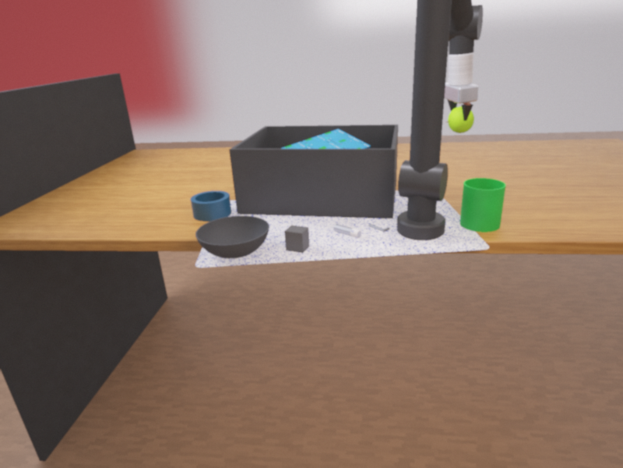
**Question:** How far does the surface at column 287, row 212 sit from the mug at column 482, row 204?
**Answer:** 0.46 m

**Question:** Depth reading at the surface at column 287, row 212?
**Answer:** 1.12 m

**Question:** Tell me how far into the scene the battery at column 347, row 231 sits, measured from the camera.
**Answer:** 0.98 m

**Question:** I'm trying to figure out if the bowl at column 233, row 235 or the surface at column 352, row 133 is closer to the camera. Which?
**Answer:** the bowl at column 233, row 235

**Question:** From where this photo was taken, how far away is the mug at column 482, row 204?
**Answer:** 0.95 m

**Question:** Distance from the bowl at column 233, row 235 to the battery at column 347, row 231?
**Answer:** 0.26 m

